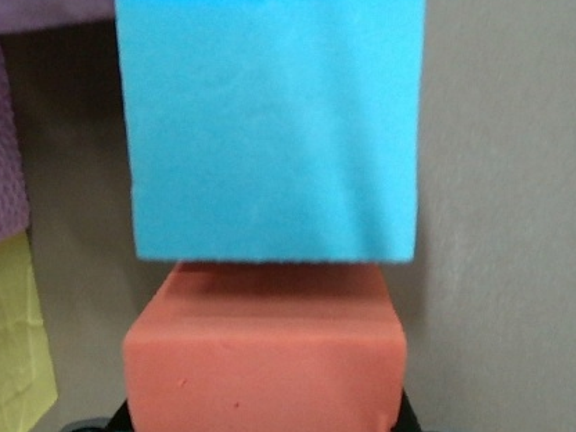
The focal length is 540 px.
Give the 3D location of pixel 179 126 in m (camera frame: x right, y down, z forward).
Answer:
(-0.021, -0.018, 0.106)

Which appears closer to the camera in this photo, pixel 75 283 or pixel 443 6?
pixel 443 6

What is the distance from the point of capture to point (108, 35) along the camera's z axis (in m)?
0.161

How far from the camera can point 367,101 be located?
0.101m

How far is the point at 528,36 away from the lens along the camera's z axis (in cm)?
14.8

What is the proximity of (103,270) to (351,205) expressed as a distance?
105 mm

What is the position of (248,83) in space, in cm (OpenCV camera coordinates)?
(-0.7, -2.5, 10.2)

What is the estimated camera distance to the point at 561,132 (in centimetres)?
15.3

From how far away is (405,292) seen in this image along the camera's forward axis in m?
0.169

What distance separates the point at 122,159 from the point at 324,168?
88 millimetres

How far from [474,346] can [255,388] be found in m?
0.087

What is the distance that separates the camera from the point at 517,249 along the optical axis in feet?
0.533

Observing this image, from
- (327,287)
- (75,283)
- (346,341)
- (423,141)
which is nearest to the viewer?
(346,341)

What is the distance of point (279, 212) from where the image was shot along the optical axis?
0.353ft

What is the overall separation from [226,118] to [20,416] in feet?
0.404

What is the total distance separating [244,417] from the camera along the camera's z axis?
11.8cm

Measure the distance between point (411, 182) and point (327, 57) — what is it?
0.094 feet

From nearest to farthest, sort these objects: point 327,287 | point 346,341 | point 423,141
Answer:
point 346,341 < point 327,287 < point 423,141

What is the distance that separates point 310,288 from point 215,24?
66 millimetres

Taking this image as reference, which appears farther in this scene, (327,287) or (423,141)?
(423,141)

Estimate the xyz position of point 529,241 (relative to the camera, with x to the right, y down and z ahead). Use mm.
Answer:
(74, 8, 162)

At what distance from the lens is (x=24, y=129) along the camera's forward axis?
0.170 meters

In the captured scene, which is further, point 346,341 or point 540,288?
point 540,288
